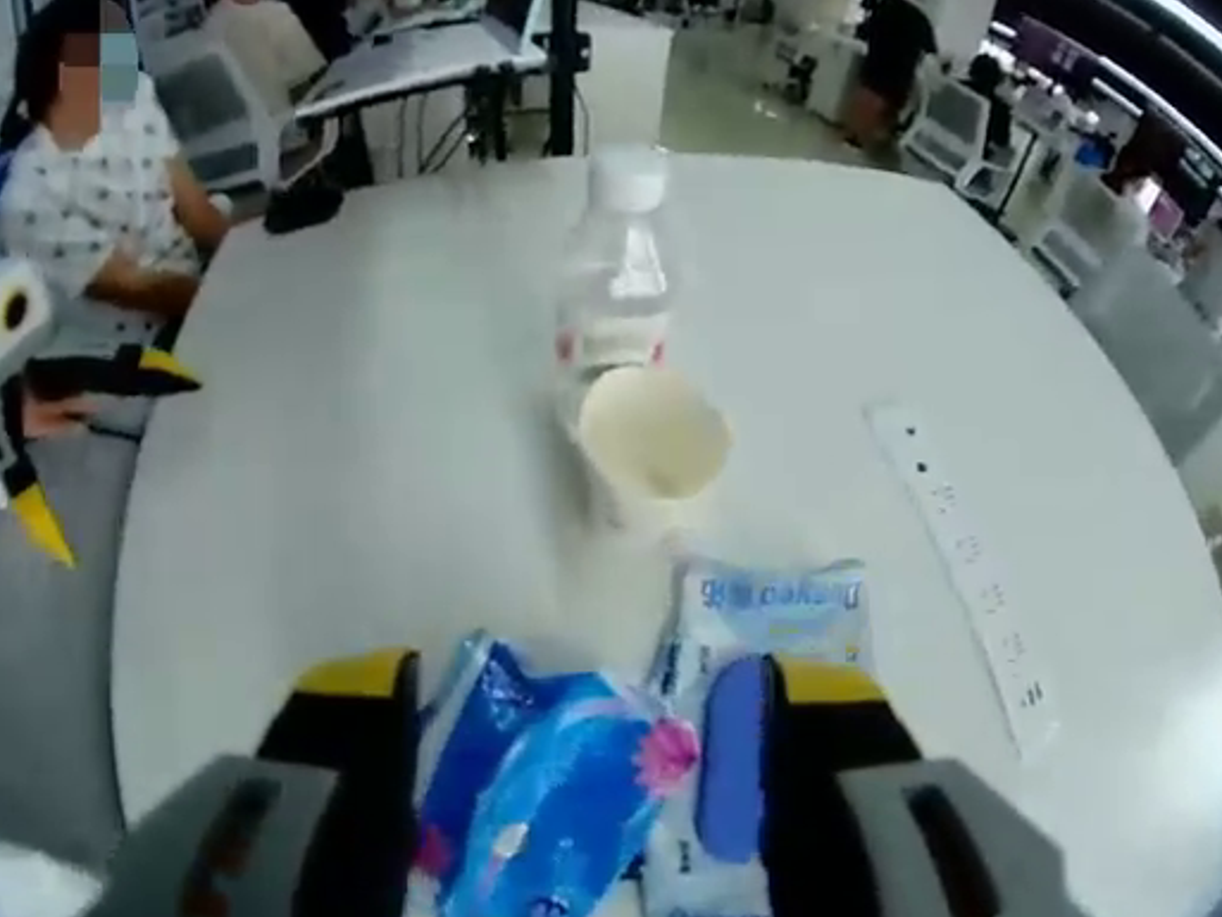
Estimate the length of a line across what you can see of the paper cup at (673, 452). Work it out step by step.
Actual size ~ 6.4 cm
Endpoints: (582, 452), (727, 452)
Apparent size = 727 - 582 = 145 px
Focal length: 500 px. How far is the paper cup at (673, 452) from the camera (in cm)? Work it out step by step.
Depth = focal length * actual size / apparent size = 500 * 6.4 / 145 = 22.1 cm
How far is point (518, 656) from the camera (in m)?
0.196
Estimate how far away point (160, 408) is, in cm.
31.4
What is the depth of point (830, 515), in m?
0.285
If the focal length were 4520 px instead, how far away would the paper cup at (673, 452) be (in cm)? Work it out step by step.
Depth = focal length * actual size / apparent size = 4520 * 6.4 / 145 = 199.5 cm
